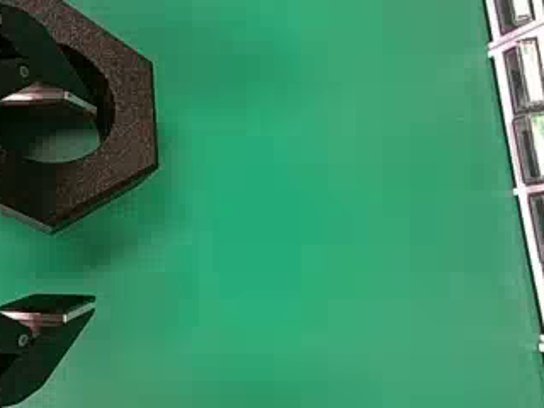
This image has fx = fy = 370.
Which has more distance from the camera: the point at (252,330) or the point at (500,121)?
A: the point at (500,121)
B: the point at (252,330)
A: the point at (500,121)
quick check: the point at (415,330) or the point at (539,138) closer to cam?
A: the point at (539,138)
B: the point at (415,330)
B: the point at (415,330)
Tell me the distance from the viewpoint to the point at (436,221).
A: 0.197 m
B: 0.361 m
B: 0.361 m
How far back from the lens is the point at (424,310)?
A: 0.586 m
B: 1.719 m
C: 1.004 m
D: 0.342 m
D: 0.342 m
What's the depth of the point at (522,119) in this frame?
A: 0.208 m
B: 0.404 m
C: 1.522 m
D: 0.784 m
B: 0.404 m
